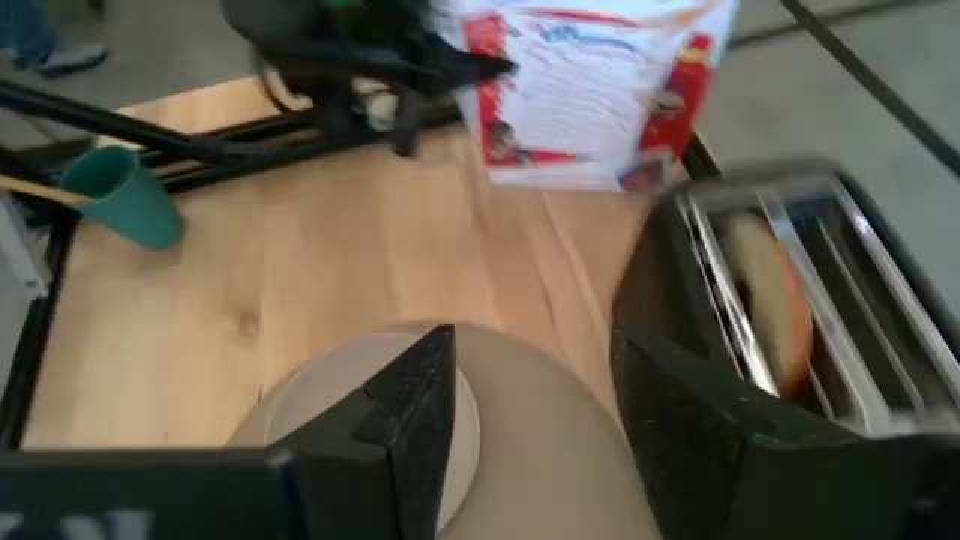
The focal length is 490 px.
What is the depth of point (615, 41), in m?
0.37
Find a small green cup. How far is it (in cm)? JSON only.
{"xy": [135, 209], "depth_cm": 49.2}
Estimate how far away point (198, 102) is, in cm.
66.8
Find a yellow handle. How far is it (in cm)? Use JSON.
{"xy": [54, 194], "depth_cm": 44.5}
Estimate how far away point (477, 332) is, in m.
0.46
